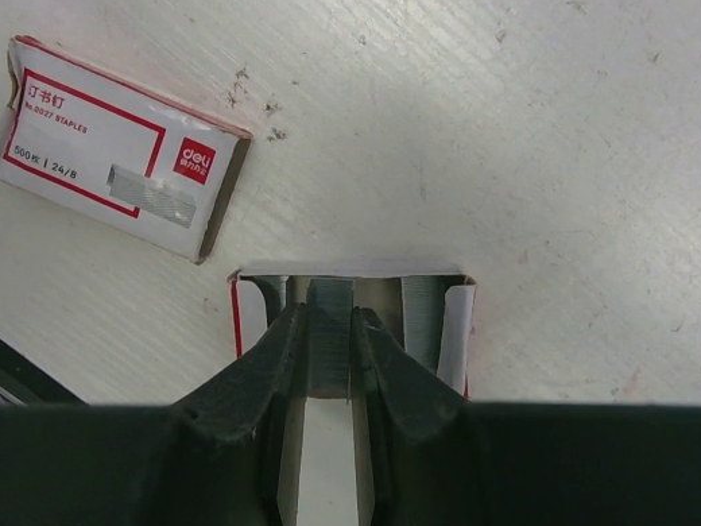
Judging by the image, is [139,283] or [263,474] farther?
[139,283]

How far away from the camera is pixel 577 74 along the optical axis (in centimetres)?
13.9

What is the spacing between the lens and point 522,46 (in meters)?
0.138

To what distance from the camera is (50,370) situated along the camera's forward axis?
0.177 meters

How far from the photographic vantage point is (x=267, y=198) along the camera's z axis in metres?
0.154

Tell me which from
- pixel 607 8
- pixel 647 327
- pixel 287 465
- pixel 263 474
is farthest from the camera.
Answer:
pixel 647 327

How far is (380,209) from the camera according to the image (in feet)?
0.503

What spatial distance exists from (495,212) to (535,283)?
0.025 meters

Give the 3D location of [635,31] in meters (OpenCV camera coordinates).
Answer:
(0.073, -0.060, 0.135)

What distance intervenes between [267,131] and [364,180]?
0.031 meters

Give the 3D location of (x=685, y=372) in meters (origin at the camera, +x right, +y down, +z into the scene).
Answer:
(0.101, 0.033, 0.162)

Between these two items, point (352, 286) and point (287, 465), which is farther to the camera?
point (352, 286)

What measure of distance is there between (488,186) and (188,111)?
85 mm

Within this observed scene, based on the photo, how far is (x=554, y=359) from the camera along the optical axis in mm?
163

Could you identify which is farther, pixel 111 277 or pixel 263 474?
pixel 111 277

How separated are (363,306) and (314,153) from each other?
4.7 centimetres

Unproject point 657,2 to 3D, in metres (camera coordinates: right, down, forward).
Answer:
(0.078, -0.066, 0.133)

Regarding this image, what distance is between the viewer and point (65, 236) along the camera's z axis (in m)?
0.162

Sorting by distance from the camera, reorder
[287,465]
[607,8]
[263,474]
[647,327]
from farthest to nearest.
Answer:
[647,327]
[607,8]
[287,465]
[263,474]

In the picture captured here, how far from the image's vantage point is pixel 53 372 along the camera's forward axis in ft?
0.581

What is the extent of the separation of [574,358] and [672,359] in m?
0.028

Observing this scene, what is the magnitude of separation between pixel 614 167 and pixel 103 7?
0.483 ft

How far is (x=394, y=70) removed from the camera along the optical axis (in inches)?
5.59
